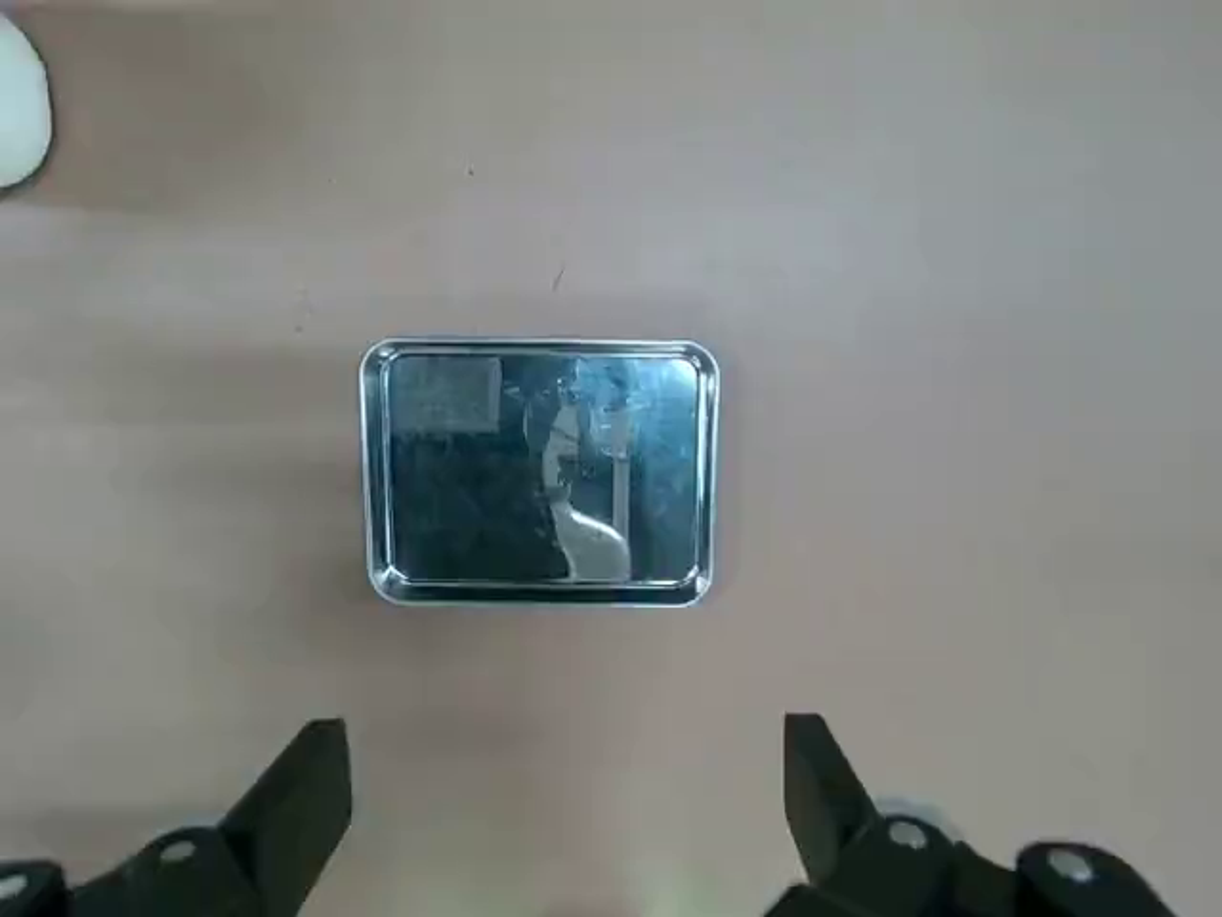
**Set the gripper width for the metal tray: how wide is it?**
269 millimetres

